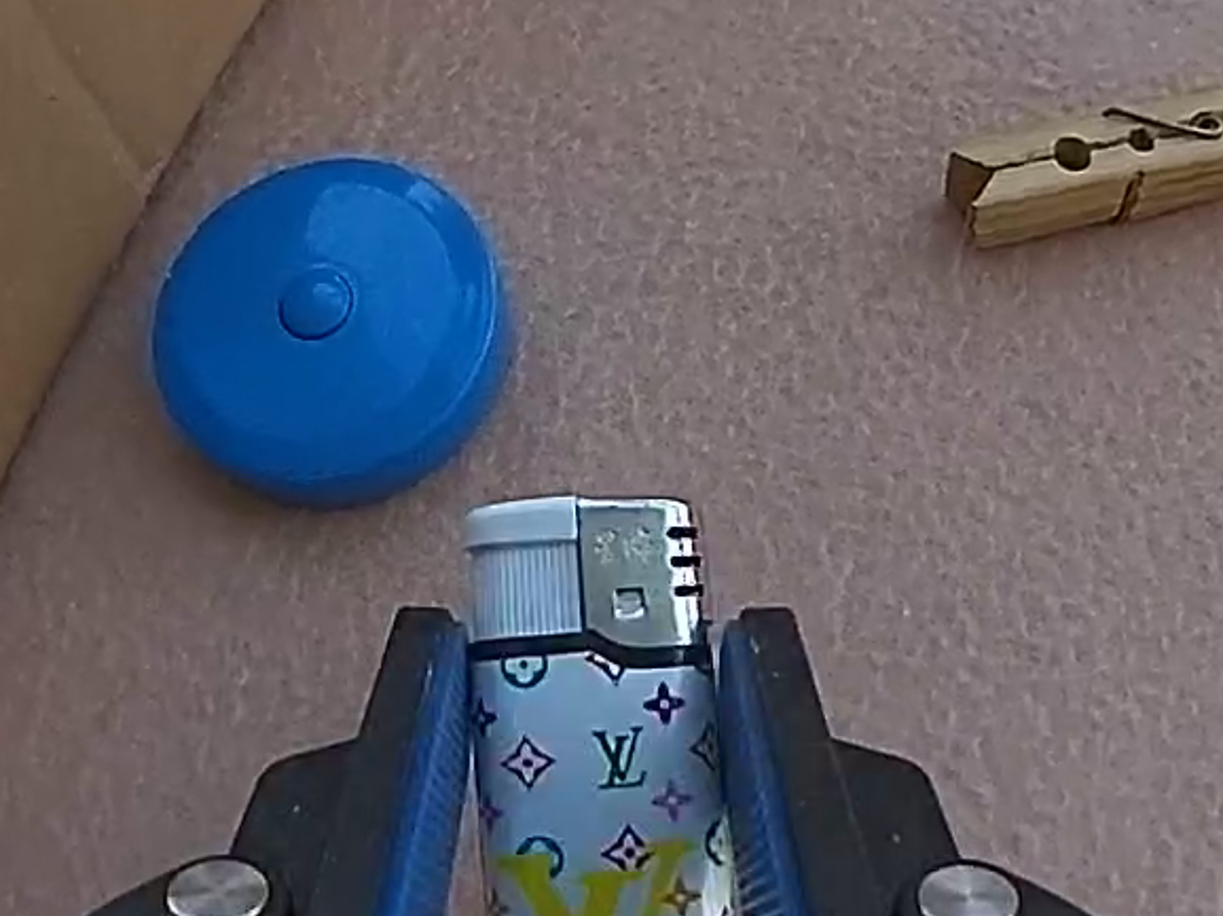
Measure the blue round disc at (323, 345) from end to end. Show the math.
Physical span ≈ 4.9 cm
Edges: (231, 474), (438, 184)
Span in pixels = √((438 - 231)² + (474 - 184)²) = 356 px
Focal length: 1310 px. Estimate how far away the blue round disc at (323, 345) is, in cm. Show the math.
Depth = focal length · physical span / span in pixels = 1310 · 4.9 / 356 = 18.0 cm
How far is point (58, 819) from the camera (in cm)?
15.8
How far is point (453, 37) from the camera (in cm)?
21.0
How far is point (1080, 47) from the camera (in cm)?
19.6
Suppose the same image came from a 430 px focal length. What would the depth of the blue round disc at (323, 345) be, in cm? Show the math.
Depth = focal length · physical span / span in pixels = 430 · 4.9 / 356 = 5.9 cm
